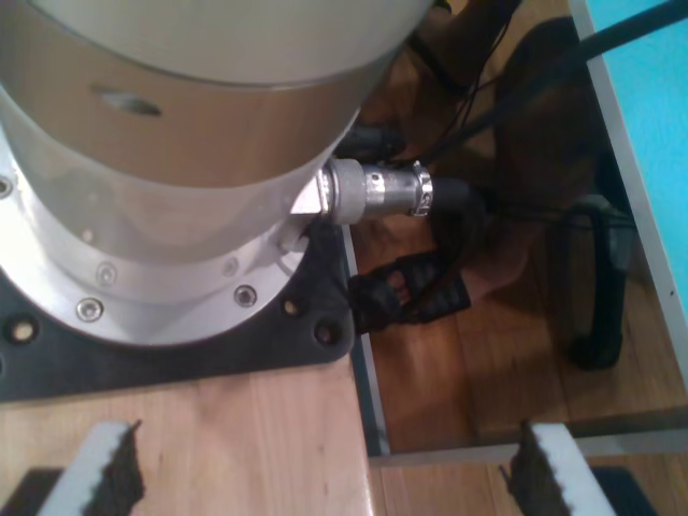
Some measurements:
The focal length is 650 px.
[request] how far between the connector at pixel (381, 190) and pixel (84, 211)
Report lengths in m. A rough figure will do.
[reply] They're about 0.12 m apart.
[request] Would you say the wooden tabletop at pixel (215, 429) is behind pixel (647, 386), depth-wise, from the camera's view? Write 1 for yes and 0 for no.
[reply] 0
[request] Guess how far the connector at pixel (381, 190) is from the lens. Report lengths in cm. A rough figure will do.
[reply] It's 26 cm away.
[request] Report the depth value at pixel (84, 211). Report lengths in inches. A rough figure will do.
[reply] Estimated at 7 in.
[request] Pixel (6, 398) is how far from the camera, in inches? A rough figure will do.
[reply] It's about 9 in away.
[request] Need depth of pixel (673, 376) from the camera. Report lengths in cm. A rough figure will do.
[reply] Depth: 130 cm.
